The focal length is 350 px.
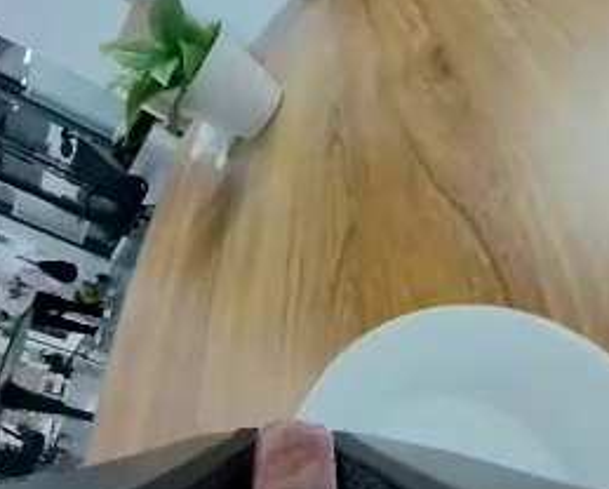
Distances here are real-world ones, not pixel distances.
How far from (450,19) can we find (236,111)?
246mm

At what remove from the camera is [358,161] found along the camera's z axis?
22.6 cm

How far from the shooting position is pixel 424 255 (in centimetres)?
15.4

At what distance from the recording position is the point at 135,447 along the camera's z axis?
34.4 centimetres

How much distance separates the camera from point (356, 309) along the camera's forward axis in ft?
0.571

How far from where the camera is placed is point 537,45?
0.146 metres

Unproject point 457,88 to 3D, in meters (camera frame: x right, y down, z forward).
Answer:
(0.083, -0.086, 0.180)

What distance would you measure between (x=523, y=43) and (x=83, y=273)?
20.539 ft

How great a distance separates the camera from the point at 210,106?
0.369m

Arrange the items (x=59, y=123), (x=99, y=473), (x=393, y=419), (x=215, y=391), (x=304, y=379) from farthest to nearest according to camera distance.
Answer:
(x=59, y=123)
(x=215, y=391)
(x=304, y=379)
(x=393, y=419)
(x=99, y=473)

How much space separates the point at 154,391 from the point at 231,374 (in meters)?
0.178

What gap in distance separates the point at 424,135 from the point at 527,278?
0.103 m

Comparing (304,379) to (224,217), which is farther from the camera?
(224,217)

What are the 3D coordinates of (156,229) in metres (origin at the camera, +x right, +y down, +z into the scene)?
(-0.313, -0.035, 0.722)

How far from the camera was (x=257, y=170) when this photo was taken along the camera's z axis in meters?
0.368

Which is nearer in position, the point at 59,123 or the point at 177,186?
the point at 177,186

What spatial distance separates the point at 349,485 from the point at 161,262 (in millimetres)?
545

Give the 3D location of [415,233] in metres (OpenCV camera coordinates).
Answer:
(0.052, -0.005, 0.164)

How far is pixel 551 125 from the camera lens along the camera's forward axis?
12.7cm

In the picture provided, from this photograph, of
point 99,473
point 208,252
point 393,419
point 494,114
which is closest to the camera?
point 99,473

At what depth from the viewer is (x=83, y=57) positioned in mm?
2776

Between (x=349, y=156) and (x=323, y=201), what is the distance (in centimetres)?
3.5
